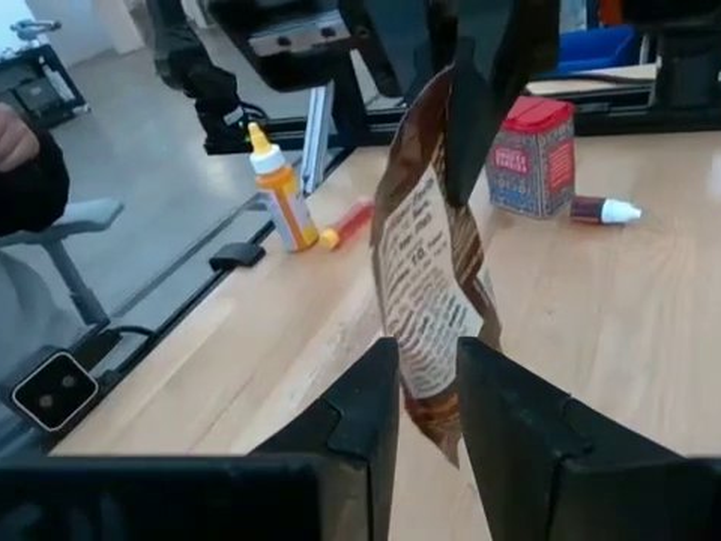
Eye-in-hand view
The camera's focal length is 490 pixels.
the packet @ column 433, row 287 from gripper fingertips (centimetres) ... 3.8
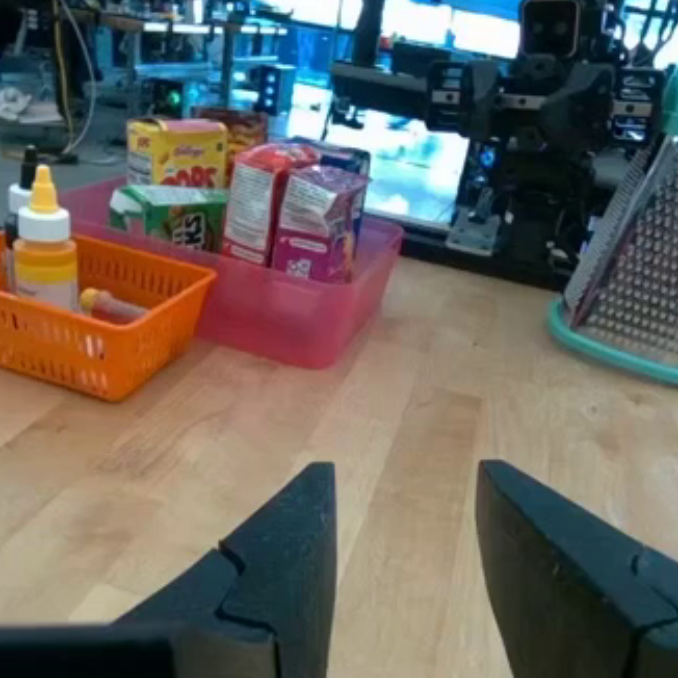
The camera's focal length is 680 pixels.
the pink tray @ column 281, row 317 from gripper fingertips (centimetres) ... 37.2
